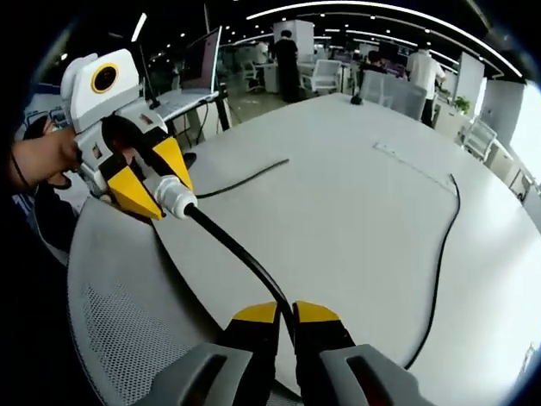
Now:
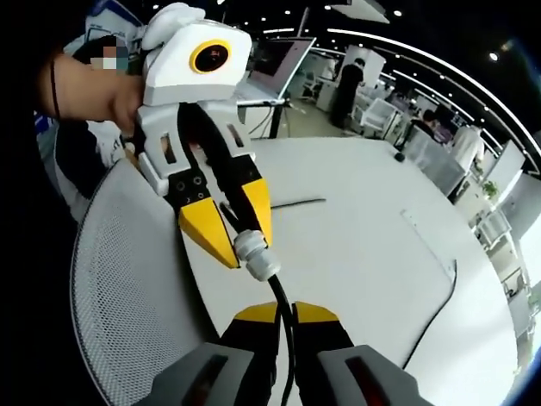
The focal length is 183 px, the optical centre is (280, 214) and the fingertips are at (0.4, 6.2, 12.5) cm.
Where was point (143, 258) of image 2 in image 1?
[128, 274]
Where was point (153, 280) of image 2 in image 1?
[143, 292]
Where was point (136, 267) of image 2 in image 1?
[125, 285]
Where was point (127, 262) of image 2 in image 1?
[115, 282]
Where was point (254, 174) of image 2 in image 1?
[166, 137]
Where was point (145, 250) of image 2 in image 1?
[129, 267]
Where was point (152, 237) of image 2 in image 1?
[134, 254]
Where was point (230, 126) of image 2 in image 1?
[141, 116]
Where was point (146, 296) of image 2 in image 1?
[139, 308]
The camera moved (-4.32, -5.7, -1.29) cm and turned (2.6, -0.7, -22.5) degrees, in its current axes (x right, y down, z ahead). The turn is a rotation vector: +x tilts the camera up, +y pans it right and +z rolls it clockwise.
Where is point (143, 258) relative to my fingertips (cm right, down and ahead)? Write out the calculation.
In image 1: (128, 274)
Lens distortion: too large to triangulate
Depth by eye ≈ 20.6 cm
Right of the camera ≈ -20.0 cm
Down from the camera ≈ 6.4 cm
From the fingertips = (right, down, depth) - fingertips = (-20.0, 6.4, 20.6) - (0.4, 6.2, 12.5) = (-20.4, 0.2, 8.1) cm
Between the fingers? no
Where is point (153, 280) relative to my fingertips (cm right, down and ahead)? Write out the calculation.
In image 1: (143, 292)
Lens distortion: too large to triangulate
Depth by eye ≈ 20.5 cm
Right of the camera ≈ -18.4 cm
Down from the camera ≈ 9.6 cm
From the fingertips = (right, down, depth) - fingertips = (-18.4, 9.6, 20.5) - (0.4, 6.2, 12.5) = (-18.8, 3.4, 8.0) cm
Between the fingers? no
